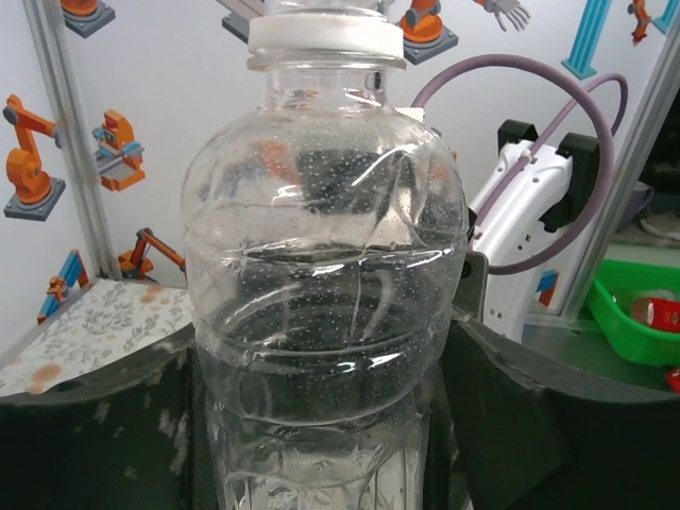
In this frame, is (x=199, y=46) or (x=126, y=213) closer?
(x=199, y=46)

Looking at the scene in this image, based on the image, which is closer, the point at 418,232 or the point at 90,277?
the point at 418,232

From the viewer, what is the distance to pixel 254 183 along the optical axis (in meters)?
0.09

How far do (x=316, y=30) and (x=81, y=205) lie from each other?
3.047 feet

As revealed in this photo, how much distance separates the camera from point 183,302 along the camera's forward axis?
2.760 feet

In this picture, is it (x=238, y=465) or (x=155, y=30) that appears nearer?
(x=238, y=465)

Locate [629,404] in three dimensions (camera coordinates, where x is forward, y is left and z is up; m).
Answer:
(0.051, -0.036, -0.018)

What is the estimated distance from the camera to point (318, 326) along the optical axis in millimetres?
92

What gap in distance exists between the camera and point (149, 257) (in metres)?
0.94

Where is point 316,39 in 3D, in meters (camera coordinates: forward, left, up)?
(0.093, 0.005, 0.049)

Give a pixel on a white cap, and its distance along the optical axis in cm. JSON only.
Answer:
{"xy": [325, 38], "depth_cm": 9.3}

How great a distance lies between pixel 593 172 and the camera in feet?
1.26

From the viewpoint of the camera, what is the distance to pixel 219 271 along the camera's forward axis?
9.0 cm

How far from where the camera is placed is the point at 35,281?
2.533 feet

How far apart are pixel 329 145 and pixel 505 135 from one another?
0.38 metres

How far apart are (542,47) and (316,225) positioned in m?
0.74

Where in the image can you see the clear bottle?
(319, 267)

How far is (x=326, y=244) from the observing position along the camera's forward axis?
87 millimetres

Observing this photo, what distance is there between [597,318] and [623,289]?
0.376ft
